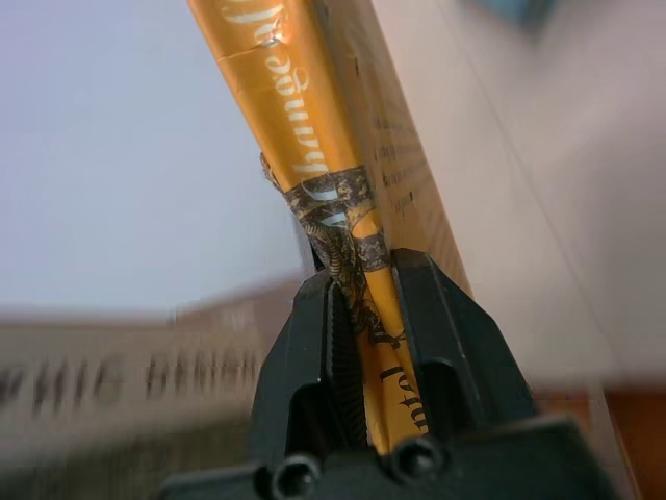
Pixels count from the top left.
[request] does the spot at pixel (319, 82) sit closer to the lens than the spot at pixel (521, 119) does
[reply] yep
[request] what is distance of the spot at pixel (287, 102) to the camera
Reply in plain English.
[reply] Close to 2.8 inches.
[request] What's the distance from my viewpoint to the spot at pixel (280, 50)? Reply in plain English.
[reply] I'd say 2.7 inches.
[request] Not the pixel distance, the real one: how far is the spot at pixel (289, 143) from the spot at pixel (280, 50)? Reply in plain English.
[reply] Roughly 0.6 inches.
